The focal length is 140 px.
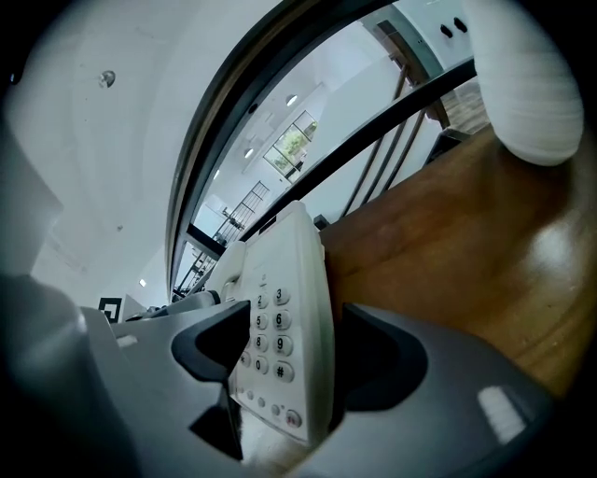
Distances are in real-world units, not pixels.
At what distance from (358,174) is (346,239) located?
159.9cm

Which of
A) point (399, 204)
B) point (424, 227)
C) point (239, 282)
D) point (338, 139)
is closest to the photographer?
point (424, 227)

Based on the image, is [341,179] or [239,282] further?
[341,179]

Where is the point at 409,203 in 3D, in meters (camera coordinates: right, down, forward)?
(0.105, -0.031, 0.111)

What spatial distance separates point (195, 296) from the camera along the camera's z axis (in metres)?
0.12

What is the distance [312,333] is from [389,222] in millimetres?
114

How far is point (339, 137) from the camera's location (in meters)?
1.20

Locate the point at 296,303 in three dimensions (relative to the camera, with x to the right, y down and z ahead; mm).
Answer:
(-1, 45, 88)

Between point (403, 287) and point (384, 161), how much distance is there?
1704 mm

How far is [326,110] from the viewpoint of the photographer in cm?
111.5

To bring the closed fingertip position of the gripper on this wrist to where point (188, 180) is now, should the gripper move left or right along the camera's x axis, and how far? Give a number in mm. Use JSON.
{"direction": "left", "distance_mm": 225}

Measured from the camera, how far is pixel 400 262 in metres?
0.09

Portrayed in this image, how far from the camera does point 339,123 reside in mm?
1136

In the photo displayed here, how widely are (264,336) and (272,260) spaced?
0.07 m

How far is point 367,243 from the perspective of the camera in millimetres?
124

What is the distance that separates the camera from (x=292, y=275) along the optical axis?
0.10 m

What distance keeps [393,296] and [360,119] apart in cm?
159.6

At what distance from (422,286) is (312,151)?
1563 mm

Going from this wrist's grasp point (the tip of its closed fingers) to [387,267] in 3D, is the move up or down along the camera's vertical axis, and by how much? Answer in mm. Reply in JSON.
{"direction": "up", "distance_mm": 28}

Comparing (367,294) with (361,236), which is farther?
(361,236)

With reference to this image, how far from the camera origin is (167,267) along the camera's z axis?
61.5cm

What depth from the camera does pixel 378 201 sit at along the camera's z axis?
143 mm

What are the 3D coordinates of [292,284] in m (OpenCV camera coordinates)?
(-0.004, 0.035, 0.098)

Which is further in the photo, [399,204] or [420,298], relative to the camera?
[399,204]

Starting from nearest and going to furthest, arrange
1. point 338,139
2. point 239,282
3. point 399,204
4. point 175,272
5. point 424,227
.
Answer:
point 424,227 < point 399,204 < point 239,282 < point 175,272 < point 338,139

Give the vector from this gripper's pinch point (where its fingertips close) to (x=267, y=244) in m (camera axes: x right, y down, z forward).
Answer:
(-0.026, -0.044, 0.042)

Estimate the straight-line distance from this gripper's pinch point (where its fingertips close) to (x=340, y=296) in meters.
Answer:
0.04
